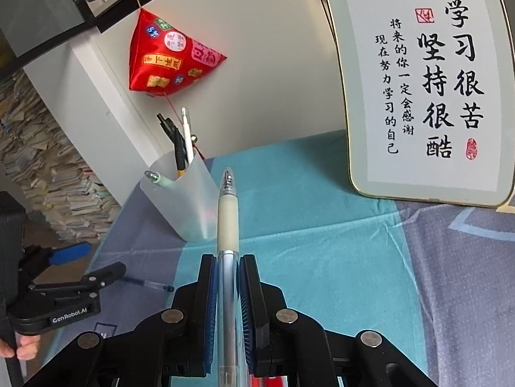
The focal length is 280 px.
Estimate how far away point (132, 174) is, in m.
0.78
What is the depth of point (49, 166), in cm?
105.2
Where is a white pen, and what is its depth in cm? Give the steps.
Location: (183, 111)
Endpoints: (183, 106), (191, 162)
Size in the image = sqrt((191 - 183)^2 + (162 - 106)^2) = 57 px
Real size: about 6.5 cm
Distance = focal length * real size / size in the image = 280 * 6.5 / 57 = 31.9 cm
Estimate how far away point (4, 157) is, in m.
1.12
